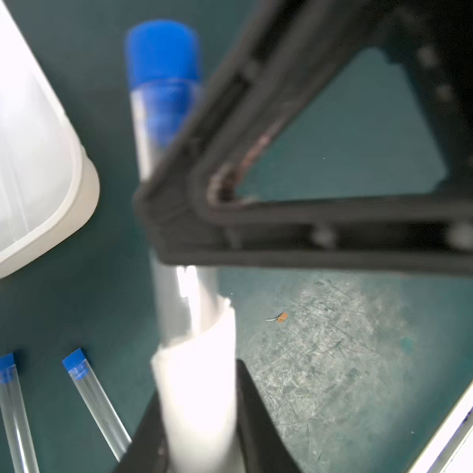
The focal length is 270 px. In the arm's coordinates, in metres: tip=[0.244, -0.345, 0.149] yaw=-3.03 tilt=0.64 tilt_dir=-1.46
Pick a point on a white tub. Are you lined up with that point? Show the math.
White tub: pixel (83, 185)
Spot straight below the gripper: (205, 380)
Gap right in the picture ≈ -0.087 m
Gap up in the picture ≈ 0.096 m
Picture right, in the arm's axes = (cos(yaw), sin(yaw)) = (cos(-3.03), sin(-3.03)) = (-0.994, -0.111)
Picture up, in the arm's axes = (-sin(yaw), cos(yaw)) = (0.111, -0.994)
Move = gap right × picture right + gap up × picture up = -0.087 × (-0.994, -0.111) + 0.096 × (0.111, -0.994) = (0.097, -0.086) m
Goal = tip + move = (0.244, -0.345) + (0.097, -0.086) = (0.341, -0.431) m
Length of the move = √(0.097² + (-0.086)²) = 0.130 m
Lined up (within 0.02 m)? 0.130 ≥ 0.02, so no
